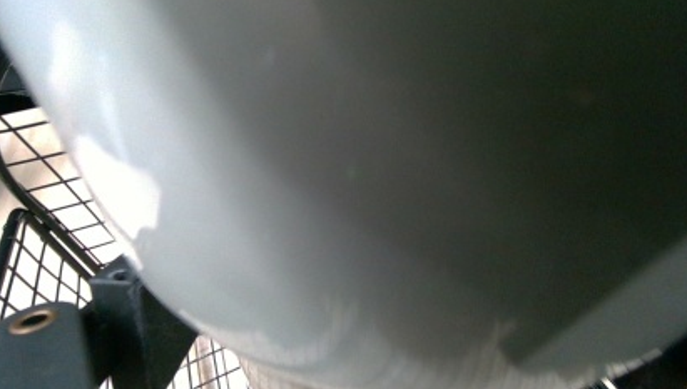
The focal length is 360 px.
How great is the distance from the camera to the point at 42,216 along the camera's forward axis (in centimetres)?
14.3

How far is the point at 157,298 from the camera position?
0.07m

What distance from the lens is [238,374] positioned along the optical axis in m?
0.19

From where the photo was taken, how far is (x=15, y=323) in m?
0.06

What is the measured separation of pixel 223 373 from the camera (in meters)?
0.19

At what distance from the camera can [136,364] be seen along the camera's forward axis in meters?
0.07

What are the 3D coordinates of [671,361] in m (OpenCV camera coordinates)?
(0.058, 0.030, 0.065)

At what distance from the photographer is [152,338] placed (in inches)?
2.65

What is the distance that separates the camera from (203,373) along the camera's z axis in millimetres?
186

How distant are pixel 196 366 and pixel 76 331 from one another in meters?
0.15

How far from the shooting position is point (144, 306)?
0.07 m

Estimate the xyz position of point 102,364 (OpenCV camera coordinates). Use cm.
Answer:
(-4.1, 2.9, 6.2)

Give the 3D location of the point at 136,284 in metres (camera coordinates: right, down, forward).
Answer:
(-0.036, 0.016, 0.064)
